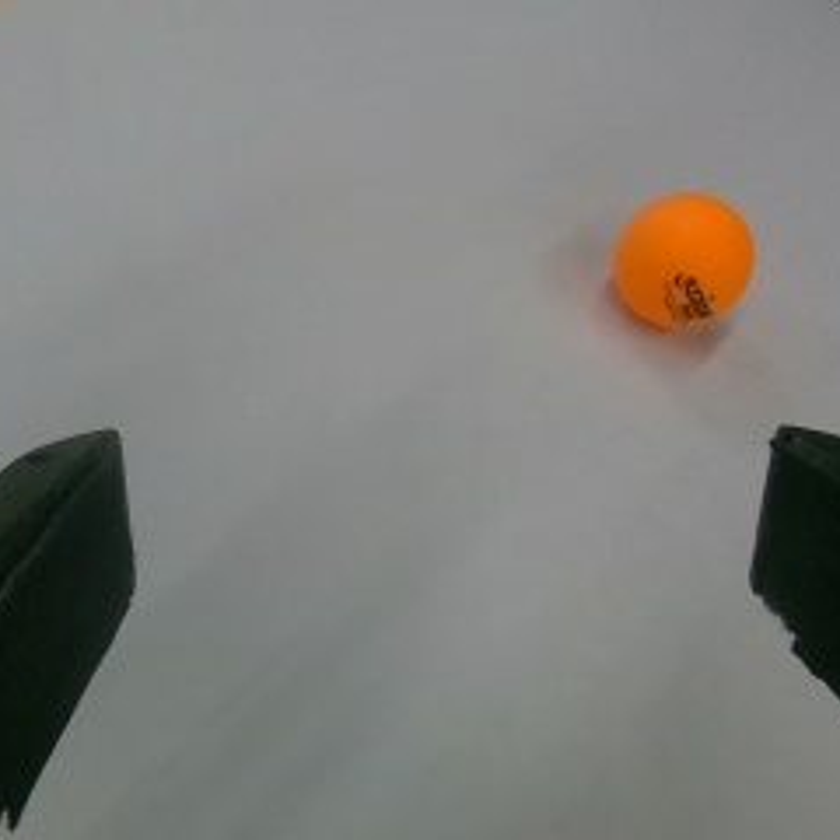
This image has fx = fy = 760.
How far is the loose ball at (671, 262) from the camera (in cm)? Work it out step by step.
True size ≈ 3.9 cm
Endpoints: (614, 262), (754, 262)
Size in the image = 754 − 614 = 140 px
Distance = focal length × true size ÷ size in the image = 760 × 3.9 ÷ 140 = 21.2 cm
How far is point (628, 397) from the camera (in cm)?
22.5
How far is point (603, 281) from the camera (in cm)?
25.0
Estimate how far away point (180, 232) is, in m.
0.233
